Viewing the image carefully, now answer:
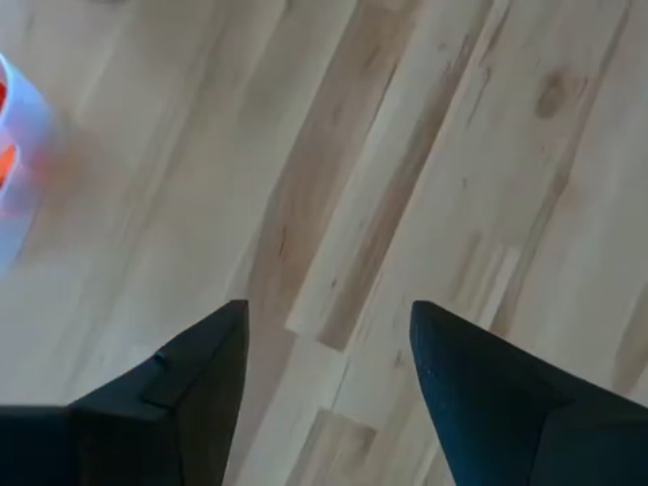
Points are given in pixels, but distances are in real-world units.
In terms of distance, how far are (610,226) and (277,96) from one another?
0.248m

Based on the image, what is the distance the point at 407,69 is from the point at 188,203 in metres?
0.172

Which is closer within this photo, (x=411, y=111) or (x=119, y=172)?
(x=119, y=172)

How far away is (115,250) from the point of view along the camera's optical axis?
10.68 inches

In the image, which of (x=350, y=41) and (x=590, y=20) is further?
(x=590, y=20)

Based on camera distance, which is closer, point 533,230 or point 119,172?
point 119,172

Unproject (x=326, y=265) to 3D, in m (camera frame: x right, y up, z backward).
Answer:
(0.001, -0.015, -0.289)

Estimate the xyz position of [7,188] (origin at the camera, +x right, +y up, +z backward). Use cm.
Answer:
(-16.9, 2.9, -22.2)

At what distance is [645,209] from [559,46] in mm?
130

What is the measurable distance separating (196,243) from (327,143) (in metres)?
0.108

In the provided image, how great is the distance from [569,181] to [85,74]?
33.3 cm

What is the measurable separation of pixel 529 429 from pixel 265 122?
25.5 cm

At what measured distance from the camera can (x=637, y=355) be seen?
1.042 feet

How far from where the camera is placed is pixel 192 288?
0.277m

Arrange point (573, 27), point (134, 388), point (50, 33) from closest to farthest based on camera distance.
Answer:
1. point (134, 388)
2. point (50, 33)
3. point (573, 27)

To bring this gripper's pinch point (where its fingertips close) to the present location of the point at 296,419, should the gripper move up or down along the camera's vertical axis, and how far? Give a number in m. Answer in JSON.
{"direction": "down", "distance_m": 0.095}

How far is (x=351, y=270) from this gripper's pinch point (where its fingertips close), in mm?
182

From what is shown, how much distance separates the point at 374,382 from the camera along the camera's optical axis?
29.2 centimetres

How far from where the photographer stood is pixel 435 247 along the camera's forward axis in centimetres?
29.9

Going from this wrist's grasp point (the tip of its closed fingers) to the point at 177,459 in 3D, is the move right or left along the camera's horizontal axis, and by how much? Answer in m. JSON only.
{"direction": "left", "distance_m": 0.022}

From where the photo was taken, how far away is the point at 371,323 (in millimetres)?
292

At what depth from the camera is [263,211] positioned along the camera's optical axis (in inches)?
11.19

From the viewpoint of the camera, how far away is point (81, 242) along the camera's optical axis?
27.0 centimetres

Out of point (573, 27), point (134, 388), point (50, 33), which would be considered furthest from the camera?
point (573, 27)

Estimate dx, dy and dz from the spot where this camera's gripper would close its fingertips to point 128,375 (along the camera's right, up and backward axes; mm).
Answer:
(-33, 0, 45)

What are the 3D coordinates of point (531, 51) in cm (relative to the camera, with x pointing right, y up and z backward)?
(14.3, 13.3, -31.2)

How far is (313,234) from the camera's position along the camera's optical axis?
11.36 inches
